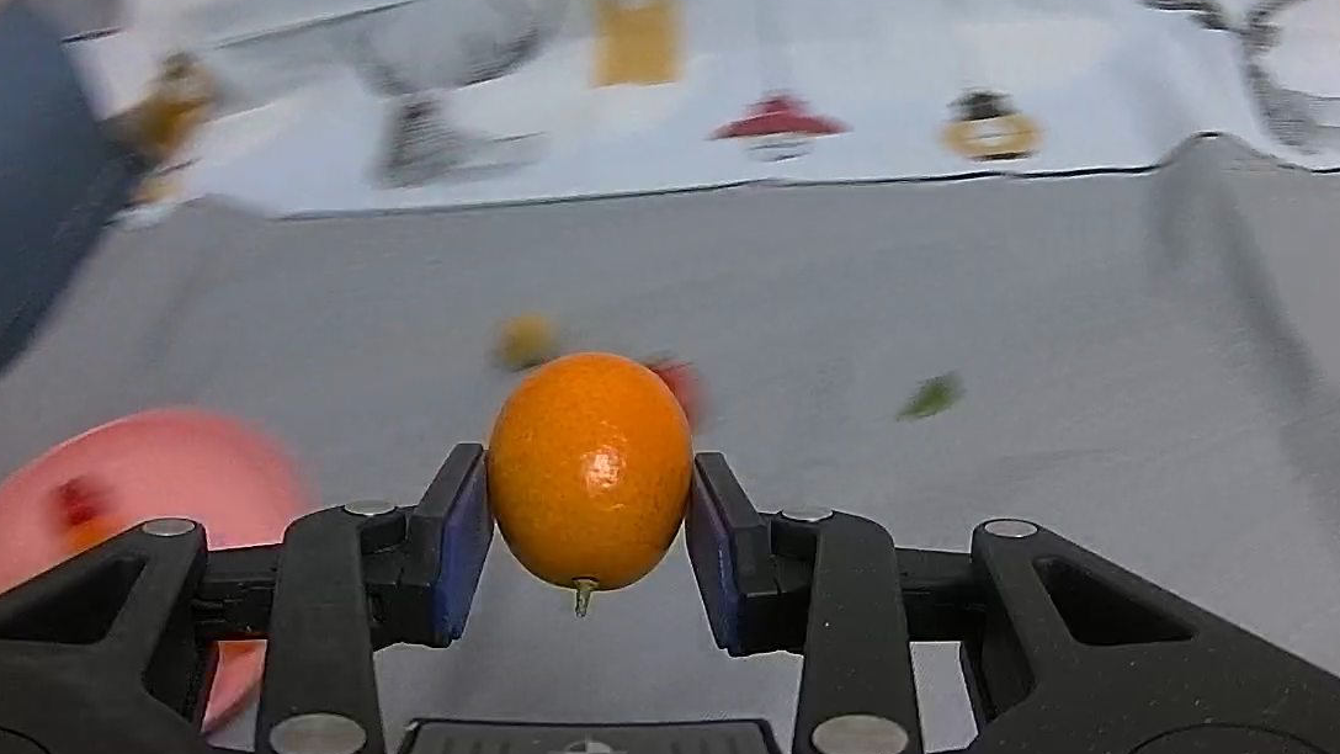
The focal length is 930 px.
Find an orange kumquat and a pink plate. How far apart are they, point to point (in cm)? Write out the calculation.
Orange kumquat: at (588, 472), depth ≈ 12.8 cm
Pink plate: at (157, 478), depth ≈ 41.2 cm
Offset in the image plane ≈ 22.9 cm
Depth offset = 41.2 - 12.8 = 28.4 cm
Straight-line distance = √(offset in the image plane² + depth offset²) = √(22.9² + 28.4²) = 36.5 cm
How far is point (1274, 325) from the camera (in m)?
0.362
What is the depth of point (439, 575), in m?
0.098
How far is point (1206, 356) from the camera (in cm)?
37.0
